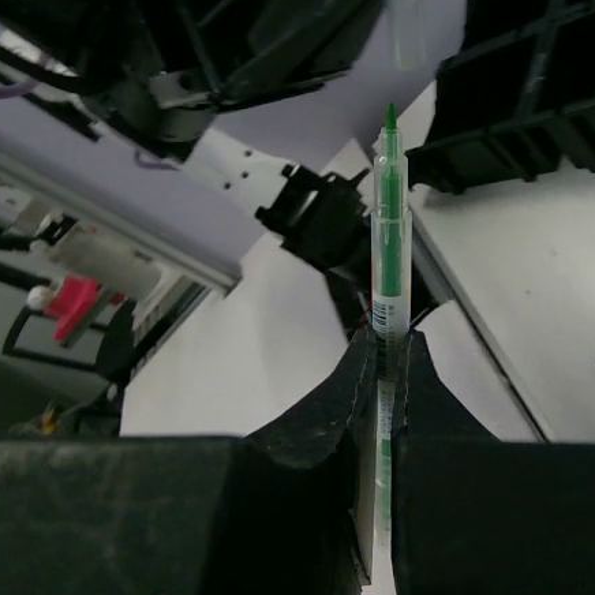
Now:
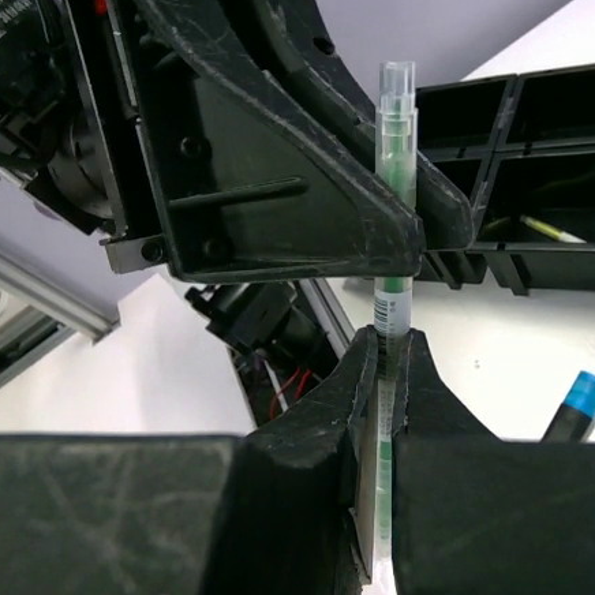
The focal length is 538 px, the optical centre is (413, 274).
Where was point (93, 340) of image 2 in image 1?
[224, 295]
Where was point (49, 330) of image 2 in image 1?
[196, 294]
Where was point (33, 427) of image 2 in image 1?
[186, 373]
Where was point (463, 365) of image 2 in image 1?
[539, 255]
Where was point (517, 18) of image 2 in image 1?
out of view
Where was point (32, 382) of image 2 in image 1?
[183, 338]
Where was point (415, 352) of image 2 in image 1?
on the gripper
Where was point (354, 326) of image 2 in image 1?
[434, 239]
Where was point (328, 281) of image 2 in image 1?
[410, 203]
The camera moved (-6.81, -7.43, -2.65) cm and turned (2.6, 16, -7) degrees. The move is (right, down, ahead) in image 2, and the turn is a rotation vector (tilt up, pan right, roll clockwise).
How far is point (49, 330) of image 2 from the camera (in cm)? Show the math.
Match in image 1: (196, 294)
Lens distortion: small
Without the rotation = (196, 294) rotated by (-2.6, -16, 7) degrees = (-10, 283)
Disparity in x = -10 - 49 = -59 px
Pixels from centre = -10 - 413 = -423 px
Depth = (focal length * move right - pixels from centre * move ahead) / disparity = (538 * (-6.81) - (-423) * (-2.65)) / (-59) = (-3663.78 - 1120.95) / (-59) = -4784.73 / (-59) = 81.1 cm
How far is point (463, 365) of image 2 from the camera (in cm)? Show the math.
Match in image 1: (539, 255)
Lens distortion: small
Without the rotation = (539, 255) rotated by (-2.6, -16, 7) degrees = (387, 286)
Disparity in y = 286 - 365 = -79 px
Pixels from centre = 286 - 274 = 12 px
Depth = (focal length * move down - pixels from centre * move ahead) / disparity = (538 * (-7.43) - 12 * (-2.65)) / (-79) = (-3997.34 - (-31.8)) / (-79) = -3965.54 / (-79) = 50.2 cm
